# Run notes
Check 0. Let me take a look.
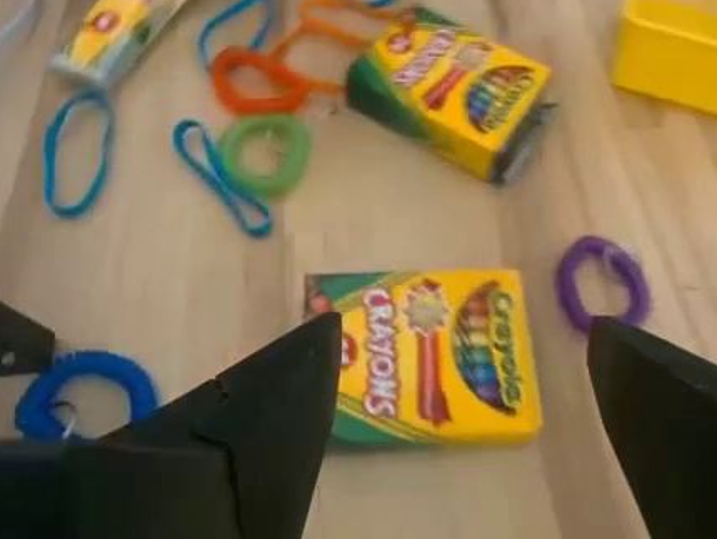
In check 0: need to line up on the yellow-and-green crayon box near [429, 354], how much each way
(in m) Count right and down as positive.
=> -0.009, 0.068
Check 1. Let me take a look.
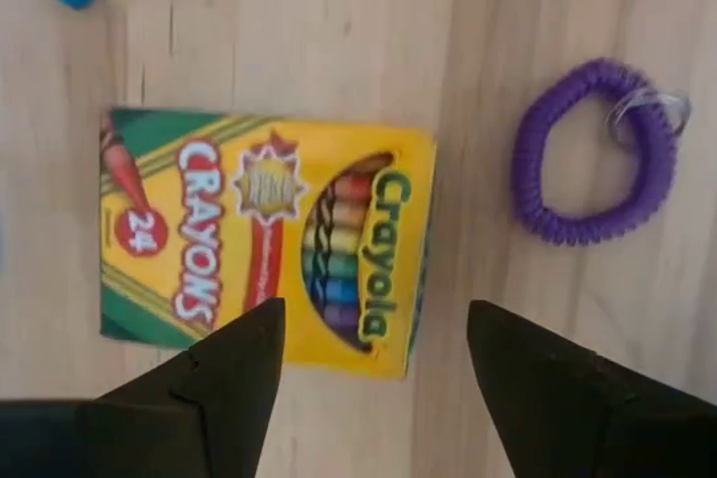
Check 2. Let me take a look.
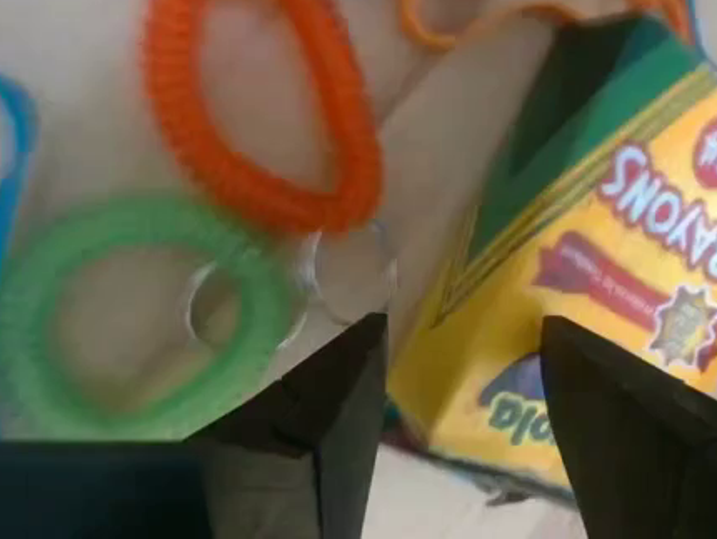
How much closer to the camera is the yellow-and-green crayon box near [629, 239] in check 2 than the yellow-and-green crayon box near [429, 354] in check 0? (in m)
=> 0.116
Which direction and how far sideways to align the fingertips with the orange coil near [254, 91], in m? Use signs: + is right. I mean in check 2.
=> -0.043
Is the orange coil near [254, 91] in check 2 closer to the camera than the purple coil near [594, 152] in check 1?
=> Yes
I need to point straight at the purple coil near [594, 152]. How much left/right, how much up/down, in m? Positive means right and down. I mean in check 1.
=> 0.067, -0.035
